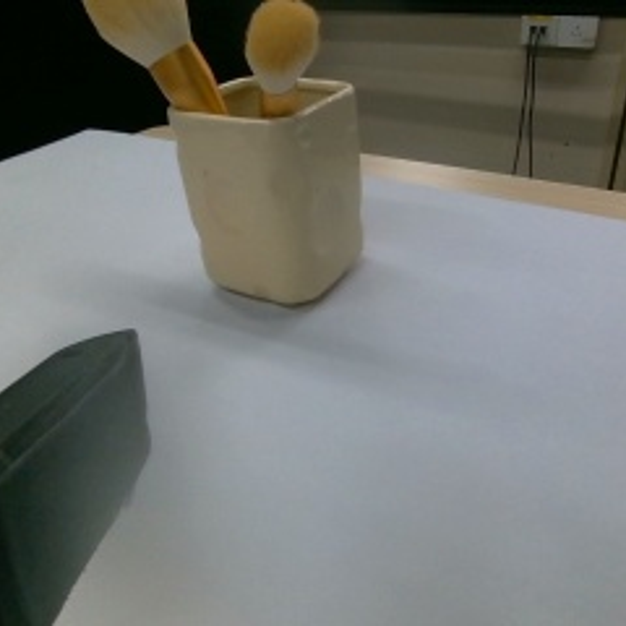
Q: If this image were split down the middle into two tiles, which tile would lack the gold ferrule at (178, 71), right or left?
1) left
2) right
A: 2
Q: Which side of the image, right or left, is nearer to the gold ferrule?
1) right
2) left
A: 2
